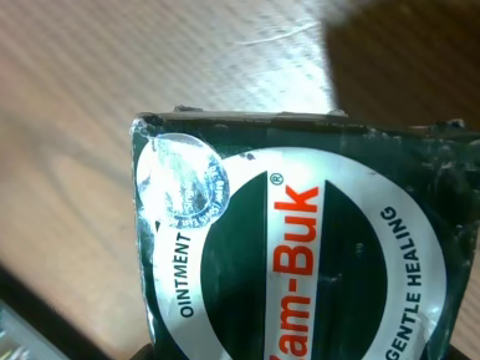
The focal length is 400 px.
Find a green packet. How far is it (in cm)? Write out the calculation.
Location: (309, 212)
Edge pixels: (141, 269), (466, 285)
Size in the image = √((466 - 141)² + (285 - 269)²) = 325 px
True size ≈ 5.6 cm
Distance = focal length × true size / size in the image = 400 × 5.6 / 325 = 6.9 cm
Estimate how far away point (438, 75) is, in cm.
9.9
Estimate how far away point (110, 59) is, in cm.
14.6
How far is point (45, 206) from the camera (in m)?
0.230
